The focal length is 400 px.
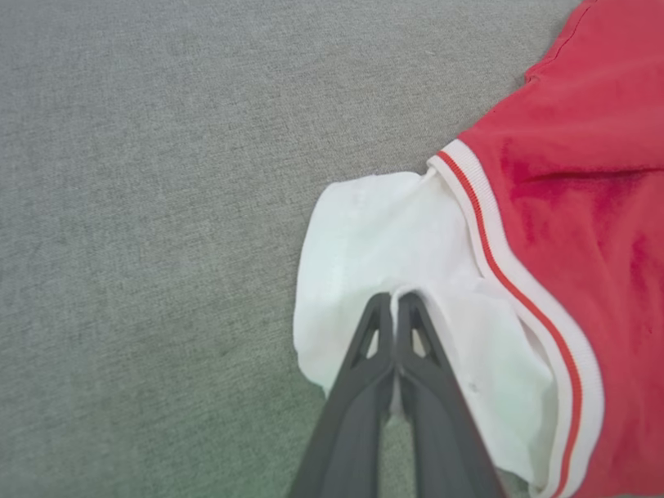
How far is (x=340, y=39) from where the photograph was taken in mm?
215

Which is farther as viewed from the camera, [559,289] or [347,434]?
[559,289]

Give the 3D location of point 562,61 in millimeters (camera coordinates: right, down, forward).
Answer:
(125, -104, 198)

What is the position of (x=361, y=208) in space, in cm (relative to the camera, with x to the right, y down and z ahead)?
(1.2, -1.6, 15.8)

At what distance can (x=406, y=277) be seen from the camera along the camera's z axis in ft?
0.465

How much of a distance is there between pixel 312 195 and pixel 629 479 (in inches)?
6.13

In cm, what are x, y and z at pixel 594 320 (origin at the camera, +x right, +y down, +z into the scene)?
(9.0, 2.5, 12.4)

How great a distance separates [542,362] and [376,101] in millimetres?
137

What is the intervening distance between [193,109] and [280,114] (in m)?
0.040

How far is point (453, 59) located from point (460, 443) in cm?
20.0

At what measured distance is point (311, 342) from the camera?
0.457 feet

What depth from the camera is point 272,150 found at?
0.599 ft

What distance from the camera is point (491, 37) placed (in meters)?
0.210

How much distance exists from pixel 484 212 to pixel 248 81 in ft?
0.435

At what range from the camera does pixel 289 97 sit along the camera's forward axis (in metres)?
0.196

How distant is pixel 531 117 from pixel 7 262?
0.223 m

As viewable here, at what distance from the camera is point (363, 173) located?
6.83 inches

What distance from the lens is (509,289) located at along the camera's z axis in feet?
0.443

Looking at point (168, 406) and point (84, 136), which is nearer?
point (168, 406)

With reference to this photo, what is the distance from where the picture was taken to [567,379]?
4.48 inches

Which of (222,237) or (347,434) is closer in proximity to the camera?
(347,434)

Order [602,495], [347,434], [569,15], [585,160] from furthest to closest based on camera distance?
1. [569,15]
2. [585,160]
3. [602,495]
4. [347,434]

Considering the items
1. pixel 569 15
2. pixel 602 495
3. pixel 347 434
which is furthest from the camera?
pixel 569 15
